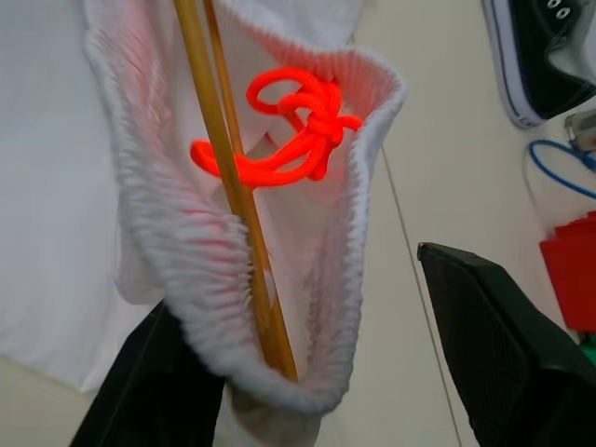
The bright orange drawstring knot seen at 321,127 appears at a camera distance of 0.104 meters.
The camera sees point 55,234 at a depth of 0.161 meters.
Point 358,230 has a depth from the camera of 0.076 meters.
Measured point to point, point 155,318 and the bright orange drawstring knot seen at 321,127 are 0.067 meters apart.
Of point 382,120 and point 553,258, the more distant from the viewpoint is point 553,258.
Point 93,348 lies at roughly 0.166 meters from the camera.
